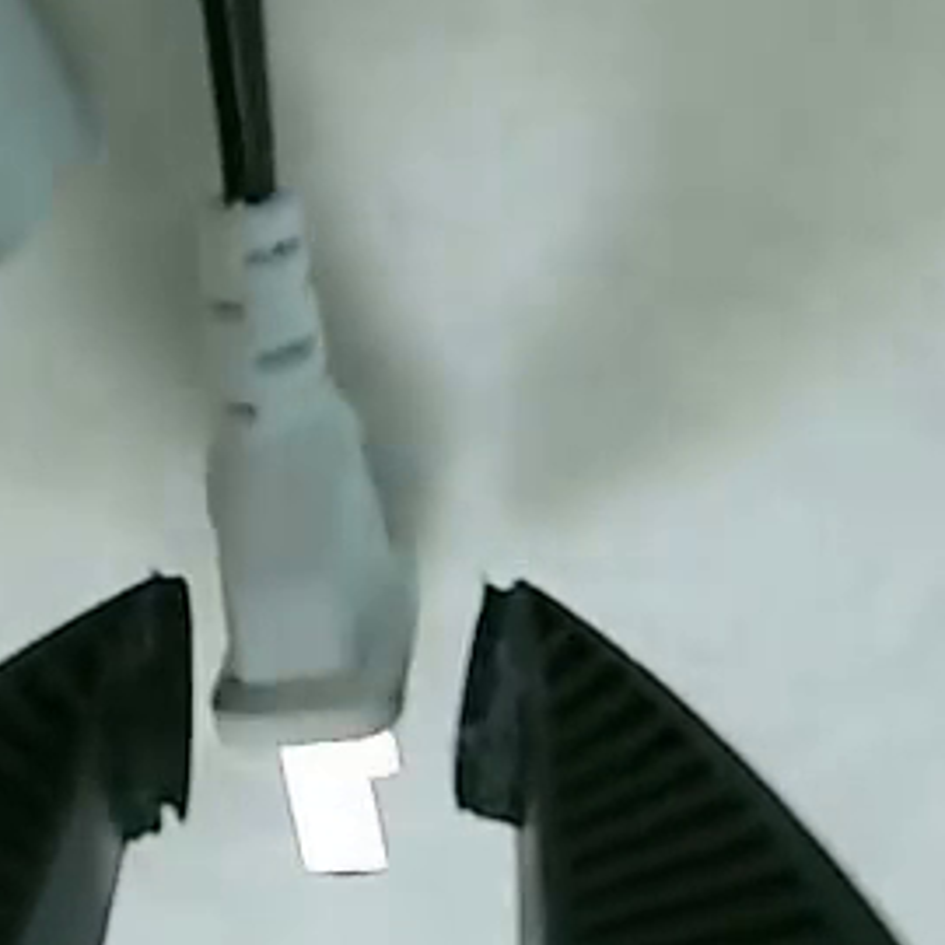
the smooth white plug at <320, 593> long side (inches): 1.6
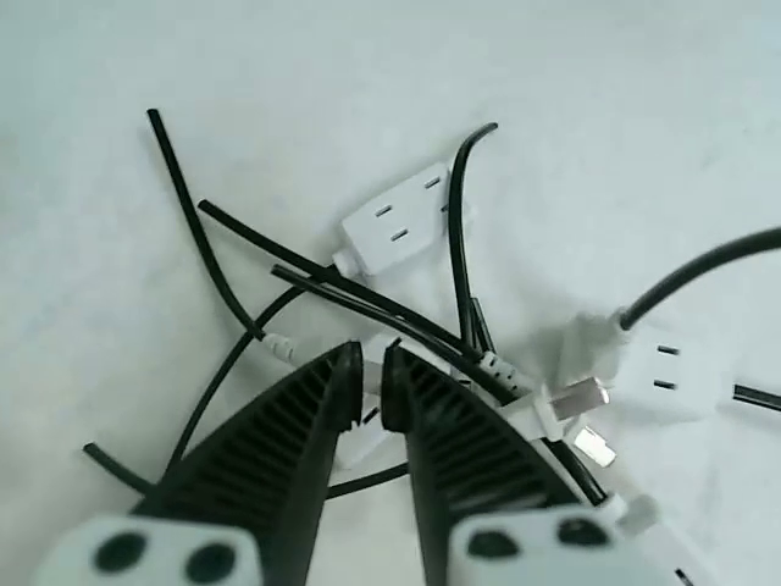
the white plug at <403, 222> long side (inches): 2.0
